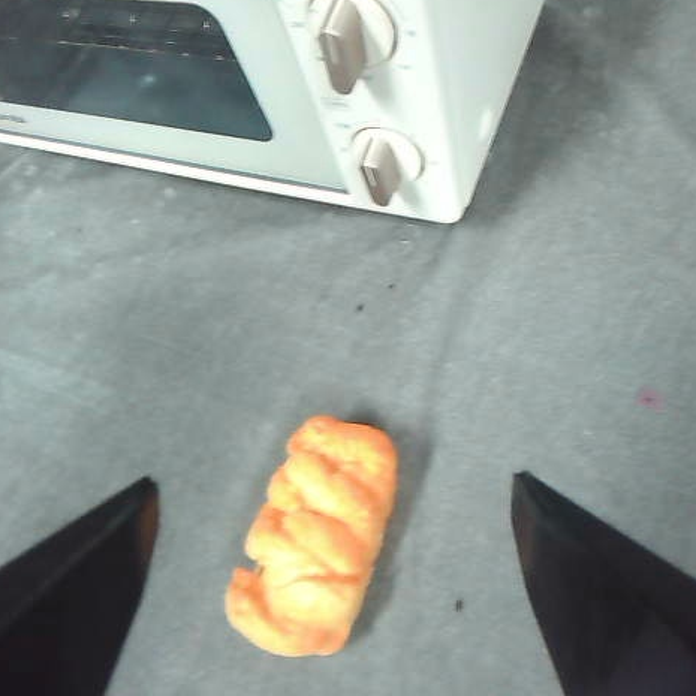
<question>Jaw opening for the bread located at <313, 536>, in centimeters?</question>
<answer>5.8 cm wide.</answer>
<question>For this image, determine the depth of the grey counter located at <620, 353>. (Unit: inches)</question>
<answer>Estimated at 13.3 in.</answer>
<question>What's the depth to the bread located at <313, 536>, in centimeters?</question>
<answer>The bread located at <313, 536> sits about 29.2 cm away.</answer>
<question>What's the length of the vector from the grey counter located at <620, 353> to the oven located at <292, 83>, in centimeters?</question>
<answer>Just about 20.7 cm.</answer>
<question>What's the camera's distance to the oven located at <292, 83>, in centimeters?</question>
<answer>That's 31.2 cm.</answer>
